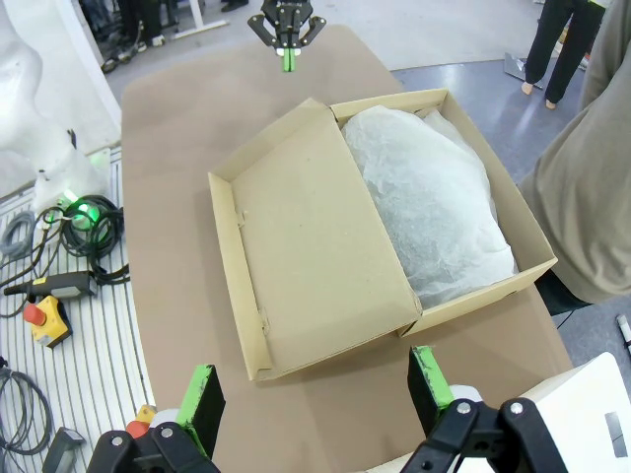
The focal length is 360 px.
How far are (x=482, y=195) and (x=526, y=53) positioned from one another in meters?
2.135

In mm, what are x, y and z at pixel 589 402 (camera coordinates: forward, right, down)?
(271, 295, 164)

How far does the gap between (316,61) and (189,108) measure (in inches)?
11.54

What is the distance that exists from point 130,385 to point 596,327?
1572 millimetres

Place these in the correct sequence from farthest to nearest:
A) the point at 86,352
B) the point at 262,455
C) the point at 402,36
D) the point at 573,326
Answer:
the point at 402,36, the point at 573,326, the point at 86,352, the point at 262,455

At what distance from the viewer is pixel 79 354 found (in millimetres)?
597

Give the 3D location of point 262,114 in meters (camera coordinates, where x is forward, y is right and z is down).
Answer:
(0.658, -0.091, -0.256)

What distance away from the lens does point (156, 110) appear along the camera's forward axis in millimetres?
739

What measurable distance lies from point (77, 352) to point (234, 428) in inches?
16.02

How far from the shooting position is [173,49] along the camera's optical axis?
212.5 cm

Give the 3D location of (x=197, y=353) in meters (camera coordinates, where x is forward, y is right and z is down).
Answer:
(0.482, -0.160, 0.151)

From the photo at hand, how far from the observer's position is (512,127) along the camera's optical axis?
1541 mm

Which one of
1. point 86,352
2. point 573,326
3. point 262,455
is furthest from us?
point 573,326

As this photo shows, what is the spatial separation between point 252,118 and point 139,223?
290 millimetres

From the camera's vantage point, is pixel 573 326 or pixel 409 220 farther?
pixel 573 326

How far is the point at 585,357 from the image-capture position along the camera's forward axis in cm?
106.3

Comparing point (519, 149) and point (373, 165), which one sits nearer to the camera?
point (373, 165)

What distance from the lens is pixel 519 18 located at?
6.345 ft

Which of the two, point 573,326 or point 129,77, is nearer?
point 573,326

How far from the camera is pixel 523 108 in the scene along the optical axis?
1583 mm

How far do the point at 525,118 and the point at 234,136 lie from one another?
1.622 meters

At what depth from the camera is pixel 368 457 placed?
0.386 meters

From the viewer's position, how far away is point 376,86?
2.091 ft
